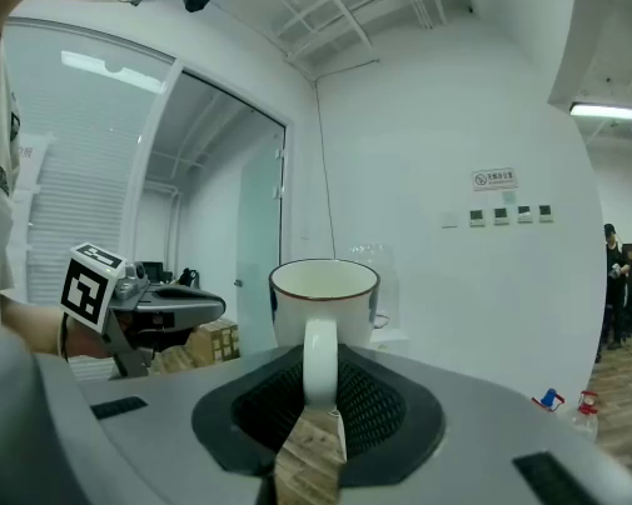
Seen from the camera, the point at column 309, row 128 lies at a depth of 154.9 cm.
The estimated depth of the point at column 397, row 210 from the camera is 111.2 cm.
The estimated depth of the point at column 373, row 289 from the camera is 11.6 cm.
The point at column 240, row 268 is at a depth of 189.3 cm.
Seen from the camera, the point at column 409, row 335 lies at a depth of 101.7 cm.
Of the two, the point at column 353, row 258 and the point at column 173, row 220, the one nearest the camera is the point at column 353, row 258.
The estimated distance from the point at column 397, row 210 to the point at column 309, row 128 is 113.4 cm.
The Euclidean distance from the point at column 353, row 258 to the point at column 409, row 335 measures 61.0 cm.
